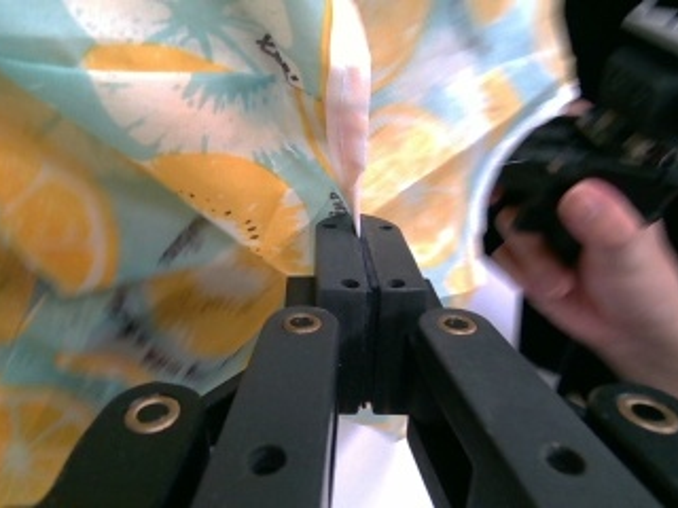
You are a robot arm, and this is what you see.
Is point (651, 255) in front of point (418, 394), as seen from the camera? Nope.
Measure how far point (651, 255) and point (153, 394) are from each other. 9.6 inches.
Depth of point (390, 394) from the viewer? 3.4 inches.
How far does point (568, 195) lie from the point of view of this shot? 8.7 inches.
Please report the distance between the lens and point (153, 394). 2.4 inches.
